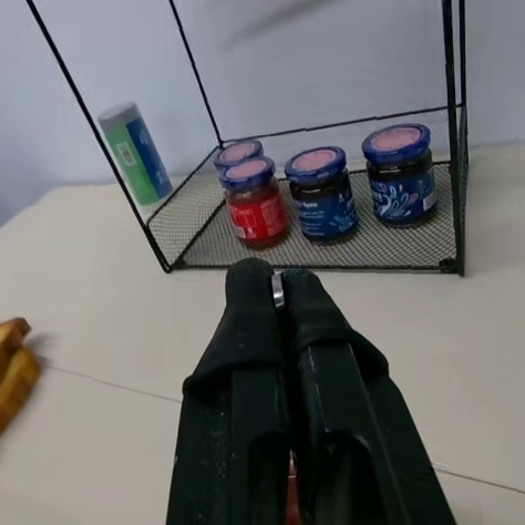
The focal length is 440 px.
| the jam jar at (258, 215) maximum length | 88 millimetres. |
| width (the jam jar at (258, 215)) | 53 millimetres. |
